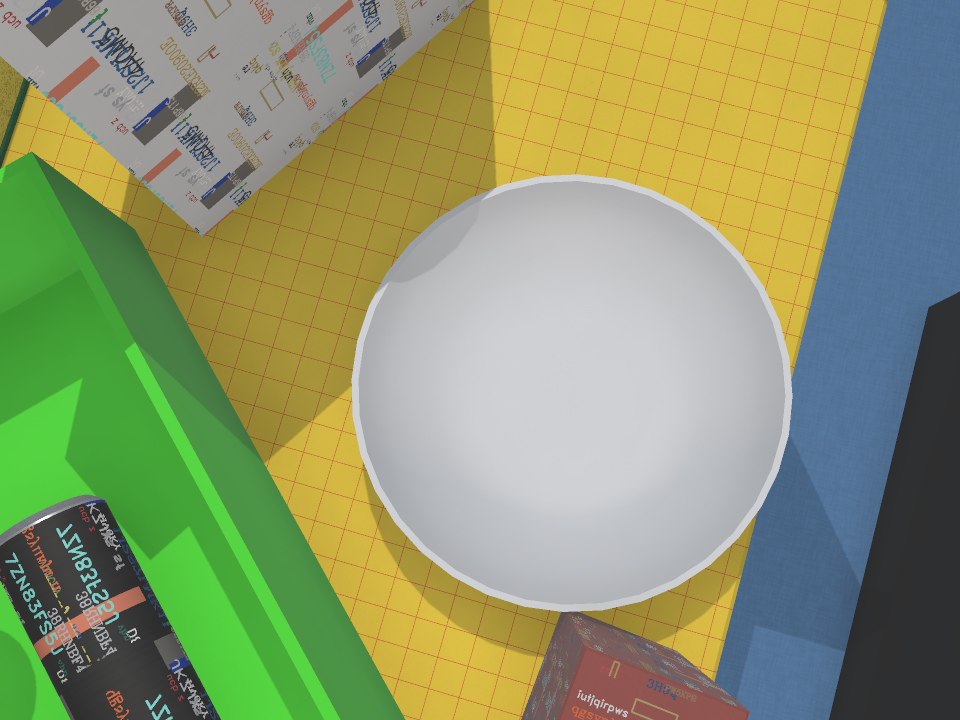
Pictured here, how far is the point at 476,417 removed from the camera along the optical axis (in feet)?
1.751

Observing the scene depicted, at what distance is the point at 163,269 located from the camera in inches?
21.74

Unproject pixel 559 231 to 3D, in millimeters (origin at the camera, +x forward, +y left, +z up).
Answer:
(528, -36, 59)

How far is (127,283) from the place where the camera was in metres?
0.470

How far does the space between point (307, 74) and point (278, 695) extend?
27.5cm

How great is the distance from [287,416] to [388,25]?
0.184m

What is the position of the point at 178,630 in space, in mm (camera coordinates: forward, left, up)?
(526, 137, -123)

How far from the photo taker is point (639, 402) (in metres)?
0.533

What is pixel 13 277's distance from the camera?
0.518 m

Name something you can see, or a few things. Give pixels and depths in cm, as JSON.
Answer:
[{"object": "bowl", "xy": [571, 393], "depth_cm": 53.4}]

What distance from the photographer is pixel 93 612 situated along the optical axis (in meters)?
0.478

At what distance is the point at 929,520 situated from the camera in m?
1.242

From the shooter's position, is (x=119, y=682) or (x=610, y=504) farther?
(x=610, y=504)

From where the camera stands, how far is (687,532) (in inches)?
19.81

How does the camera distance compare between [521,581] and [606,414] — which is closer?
[521,581]

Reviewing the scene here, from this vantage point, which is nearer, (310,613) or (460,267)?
(310,613)

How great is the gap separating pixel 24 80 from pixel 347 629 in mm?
307

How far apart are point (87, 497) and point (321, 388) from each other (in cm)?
11.4
